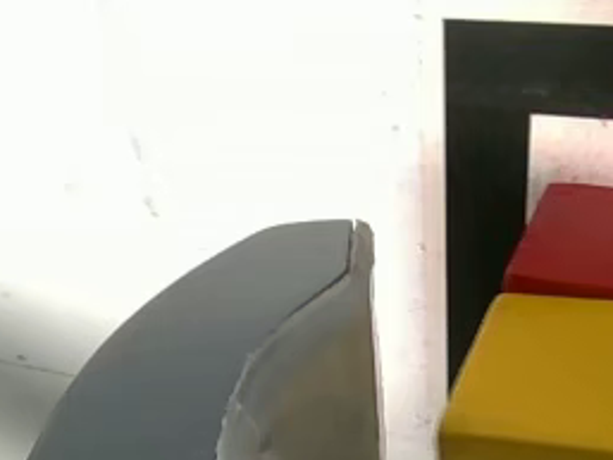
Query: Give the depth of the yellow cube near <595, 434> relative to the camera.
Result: 12.2cm
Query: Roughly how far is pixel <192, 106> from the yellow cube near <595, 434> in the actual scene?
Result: 13.0cm
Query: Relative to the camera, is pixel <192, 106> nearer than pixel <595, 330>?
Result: No
